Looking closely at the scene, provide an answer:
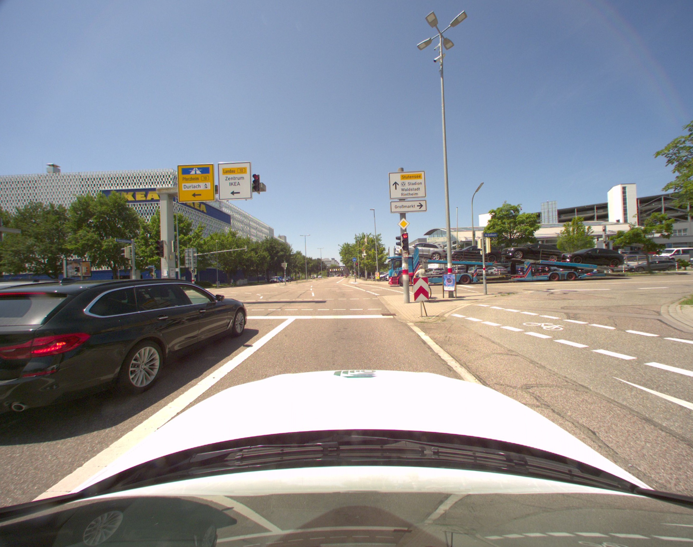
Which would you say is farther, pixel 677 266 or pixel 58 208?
pixel 58 208

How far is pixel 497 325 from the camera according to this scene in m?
6.95

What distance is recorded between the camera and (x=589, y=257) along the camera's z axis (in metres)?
22.7

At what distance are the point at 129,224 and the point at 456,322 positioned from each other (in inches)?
2608

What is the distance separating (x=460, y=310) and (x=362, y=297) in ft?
21.4

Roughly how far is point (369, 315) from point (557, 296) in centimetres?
1027

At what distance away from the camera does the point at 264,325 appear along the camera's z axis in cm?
760

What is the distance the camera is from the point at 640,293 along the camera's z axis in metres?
12.7

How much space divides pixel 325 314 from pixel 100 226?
61.0 meters

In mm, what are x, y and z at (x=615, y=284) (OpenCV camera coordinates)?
(18334, 834, 17983)

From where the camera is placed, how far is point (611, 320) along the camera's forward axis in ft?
23.6

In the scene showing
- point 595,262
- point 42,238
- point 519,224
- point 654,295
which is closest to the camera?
point 654,295

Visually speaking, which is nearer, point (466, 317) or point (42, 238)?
point (466, 317)

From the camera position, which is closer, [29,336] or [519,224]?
[29,336]

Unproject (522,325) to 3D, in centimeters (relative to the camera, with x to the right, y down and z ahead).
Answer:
(461, 141, 697)

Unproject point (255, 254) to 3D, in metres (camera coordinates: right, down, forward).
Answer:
(-26.53, -4.72, 72.07)

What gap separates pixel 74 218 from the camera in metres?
47.8

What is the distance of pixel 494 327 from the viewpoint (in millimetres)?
6793

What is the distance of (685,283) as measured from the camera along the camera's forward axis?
16435 mm

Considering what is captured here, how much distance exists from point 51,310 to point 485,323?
823 cm

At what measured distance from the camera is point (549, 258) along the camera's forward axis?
22828mm

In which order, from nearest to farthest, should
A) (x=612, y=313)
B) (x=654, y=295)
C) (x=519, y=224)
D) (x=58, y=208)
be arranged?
1. (x=612, y=313)
2. (x=654, y=295)
3. (x=519, y=224)
4. (x=58, y=208)

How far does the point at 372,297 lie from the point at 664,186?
13.7m
